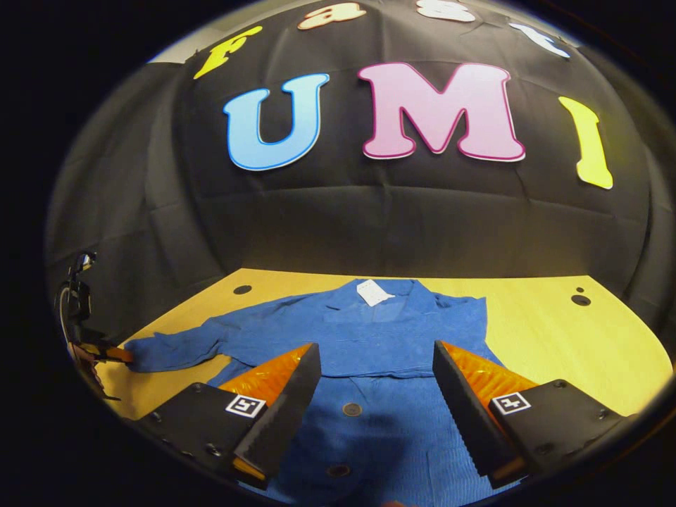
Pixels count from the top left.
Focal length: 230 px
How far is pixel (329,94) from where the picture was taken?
16.8 in.

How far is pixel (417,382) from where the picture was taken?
8.5 in.

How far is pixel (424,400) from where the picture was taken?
7.3 in.

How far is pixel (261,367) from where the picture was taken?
4.3 in.

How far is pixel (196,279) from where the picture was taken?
29.5 in.

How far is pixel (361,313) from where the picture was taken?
16.7 in.

